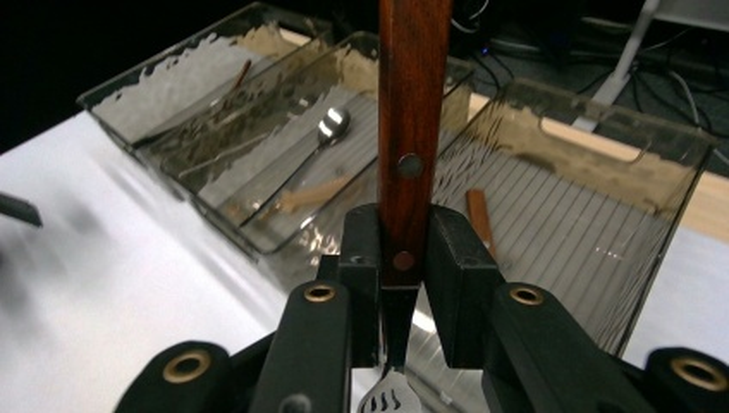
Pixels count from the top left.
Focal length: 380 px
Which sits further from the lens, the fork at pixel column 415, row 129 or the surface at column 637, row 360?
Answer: The surface at column 637, row 360.
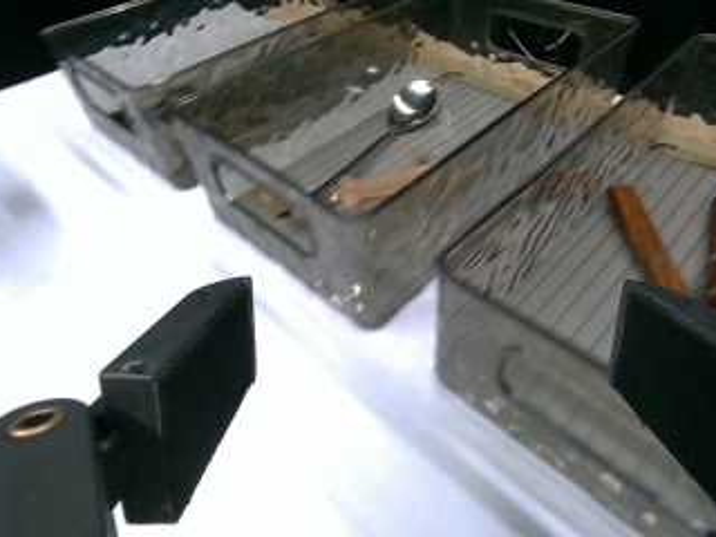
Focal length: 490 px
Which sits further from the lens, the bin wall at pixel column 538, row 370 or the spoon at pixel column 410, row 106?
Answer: The spoon.
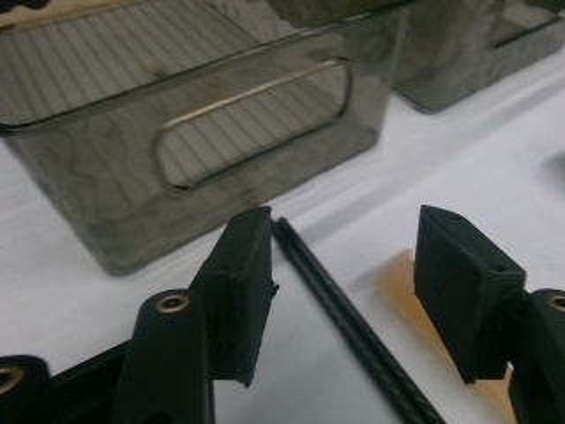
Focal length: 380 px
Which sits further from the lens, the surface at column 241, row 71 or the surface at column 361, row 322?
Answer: The surface at column 361, row 322.
